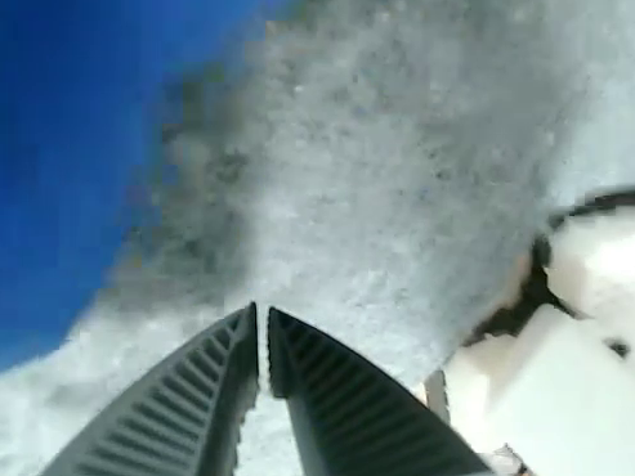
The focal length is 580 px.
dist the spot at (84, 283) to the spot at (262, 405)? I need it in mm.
~70 mm
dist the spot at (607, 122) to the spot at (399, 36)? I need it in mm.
~92 mm
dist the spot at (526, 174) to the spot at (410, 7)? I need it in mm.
~71 mm
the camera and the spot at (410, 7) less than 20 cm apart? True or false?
True
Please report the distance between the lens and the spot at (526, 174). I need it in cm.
~16.4 cm
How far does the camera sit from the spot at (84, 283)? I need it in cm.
~10.7 cm
